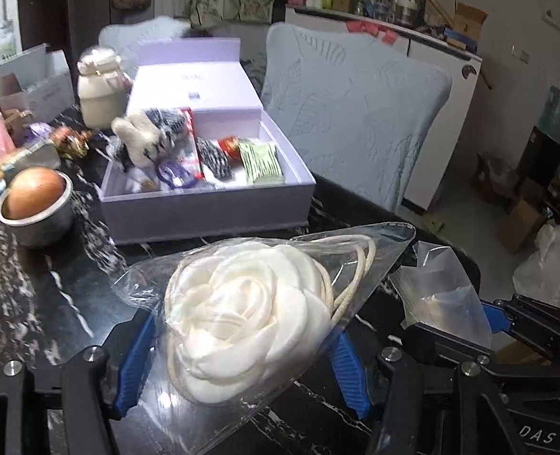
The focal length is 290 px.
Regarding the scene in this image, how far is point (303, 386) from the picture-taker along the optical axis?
0.200m

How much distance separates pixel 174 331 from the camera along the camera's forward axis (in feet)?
0.281

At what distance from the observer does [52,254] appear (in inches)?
9.60

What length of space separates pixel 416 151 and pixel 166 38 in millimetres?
591

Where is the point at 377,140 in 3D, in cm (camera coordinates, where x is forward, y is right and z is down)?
(58.2, 21.4, -18.2)

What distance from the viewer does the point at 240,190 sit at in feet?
0.913

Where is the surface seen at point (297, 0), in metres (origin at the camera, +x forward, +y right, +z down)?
(1.374, 0.161, -1.361)

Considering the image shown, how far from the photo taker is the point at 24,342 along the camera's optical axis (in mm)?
167

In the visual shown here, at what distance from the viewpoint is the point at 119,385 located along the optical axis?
0.062 metres

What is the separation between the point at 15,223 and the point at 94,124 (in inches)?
12.81

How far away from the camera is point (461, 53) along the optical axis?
105.3 cm

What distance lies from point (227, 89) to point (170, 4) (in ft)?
5.663

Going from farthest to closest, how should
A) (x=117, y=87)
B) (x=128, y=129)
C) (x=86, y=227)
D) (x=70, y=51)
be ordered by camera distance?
(x=70, y=51) > (x=117, y=87) > (x=86, y=227) > (x=128, y=129)

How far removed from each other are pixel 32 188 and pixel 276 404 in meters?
0.301

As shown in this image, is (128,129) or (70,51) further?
(70,51)

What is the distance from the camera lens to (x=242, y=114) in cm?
44.4

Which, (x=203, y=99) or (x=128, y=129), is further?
(x=203, y=99)
